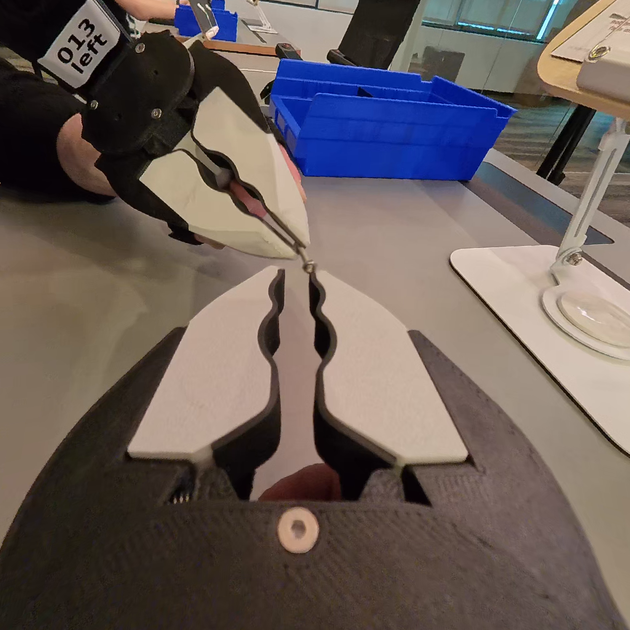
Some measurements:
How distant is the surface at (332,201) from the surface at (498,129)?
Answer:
That's roughly 25.9 cm.
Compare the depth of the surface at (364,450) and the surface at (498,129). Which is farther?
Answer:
The surface at (498,129) is more distant.
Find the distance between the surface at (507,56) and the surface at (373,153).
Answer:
Approximately 621.1 cm.
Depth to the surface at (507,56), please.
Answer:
About 478.1 cm from the camera.
